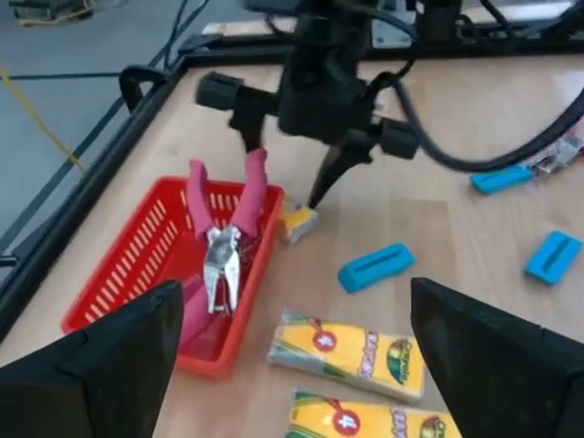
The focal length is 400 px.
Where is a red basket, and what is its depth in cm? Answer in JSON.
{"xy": [155, 254], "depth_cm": 32.5}
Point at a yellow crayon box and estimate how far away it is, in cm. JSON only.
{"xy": [325, 417], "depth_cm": 21.8}
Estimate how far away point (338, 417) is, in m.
0.217
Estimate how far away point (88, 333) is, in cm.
7.3
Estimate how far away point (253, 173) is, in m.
0.294
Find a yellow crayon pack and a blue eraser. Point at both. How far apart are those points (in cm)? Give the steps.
Yellow crayon pack: pixel (336, 351), depth ≈ 24.7 cm
Blue eraser: pixel (388, 262), depth ≈ 30.1 cm
Gap in the image plane ≈ 7.1 cm
Depth gap = 30.1 - 24.7 = 5.4 cm
Straight-line distance = sqrt(gap in the image plane^2 + depth gap^2) = sqrt(7.1^2 + 5.4^2) = 8.9 cm
